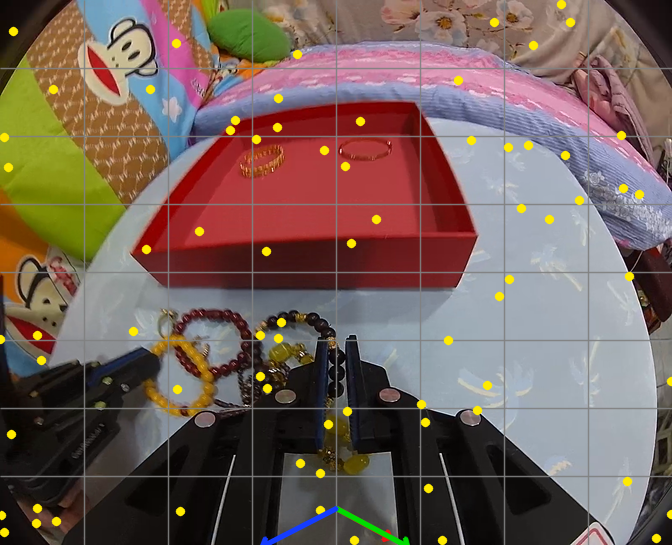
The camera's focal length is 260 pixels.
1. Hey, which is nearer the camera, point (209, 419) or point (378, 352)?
Point (209, 419).
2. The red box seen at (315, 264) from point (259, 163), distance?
About 21.3 centimetres.
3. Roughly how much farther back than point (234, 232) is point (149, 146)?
About 10.3 centimetres.
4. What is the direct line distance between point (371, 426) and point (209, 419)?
About 4.8 centimetres.
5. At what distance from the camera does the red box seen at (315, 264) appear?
About 15.1 centimetres.
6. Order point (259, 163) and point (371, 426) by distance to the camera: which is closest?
Point (371, 426).
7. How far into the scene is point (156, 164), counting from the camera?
About 35.2 centimetres.
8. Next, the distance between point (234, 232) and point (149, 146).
About 32.4 centimetres.
